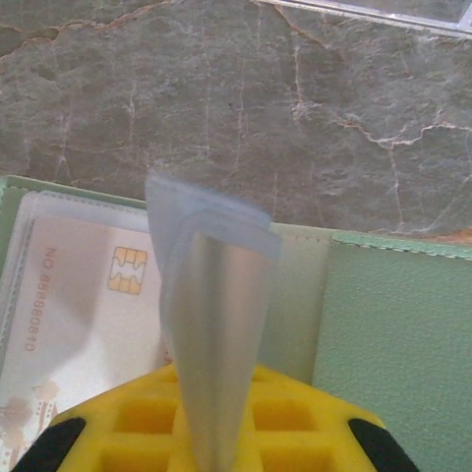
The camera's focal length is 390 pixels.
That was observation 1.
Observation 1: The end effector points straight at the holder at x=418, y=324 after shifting 5 centimetres to the right and 1 centimetre up.
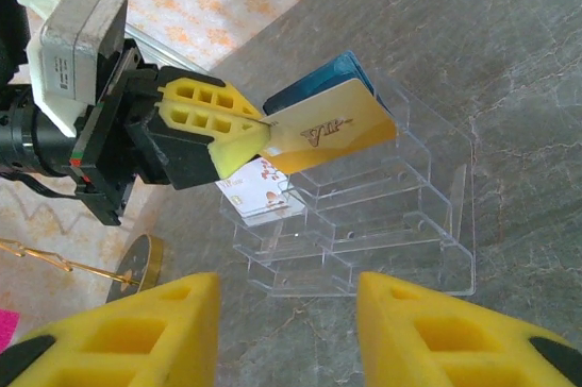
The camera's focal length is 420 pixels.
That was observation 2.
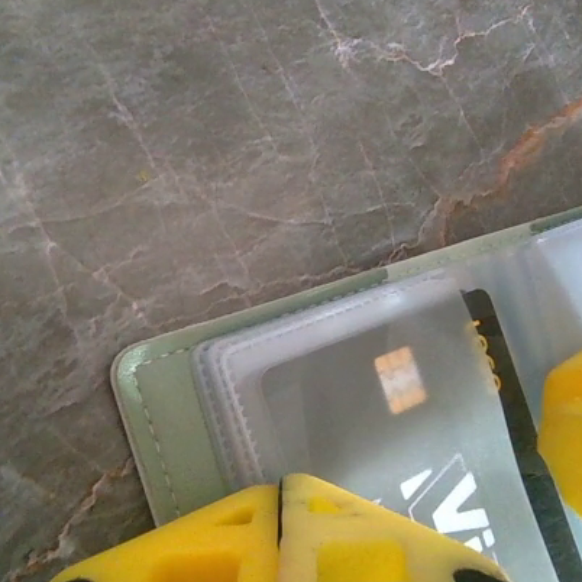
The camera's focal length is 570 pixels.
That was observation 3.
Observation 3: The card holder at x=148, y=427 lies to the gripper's left.
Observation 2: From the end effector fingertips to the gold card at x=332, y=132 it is 16 centimetres.
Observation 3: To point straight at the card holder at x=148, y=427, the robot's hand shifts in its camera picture up.
